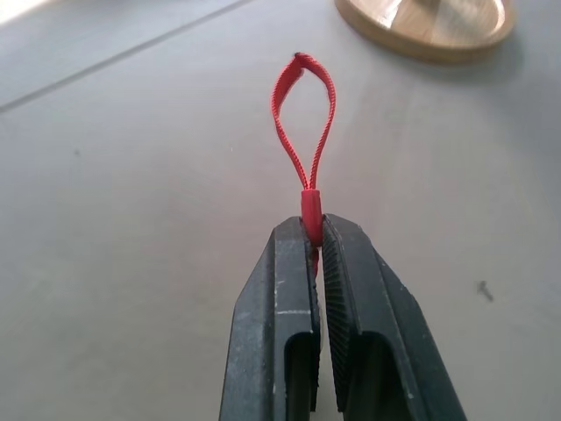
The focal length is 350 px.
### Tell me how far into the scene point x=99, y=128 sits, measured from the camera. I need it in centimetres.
That's 16.3 centimetres.

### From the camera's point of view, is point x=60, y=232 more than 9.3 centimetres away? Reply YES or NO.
YES

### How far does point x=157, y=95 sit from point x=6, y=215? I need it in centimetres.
8.7 centimetres

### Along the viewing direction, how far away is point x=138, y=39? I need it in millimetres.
About 199 millimetres from the camera.

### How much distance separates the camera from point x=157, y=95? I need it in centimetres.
The depth is 17.8 centimetres.

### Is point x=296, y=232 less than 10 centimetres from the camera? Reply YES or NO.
YES

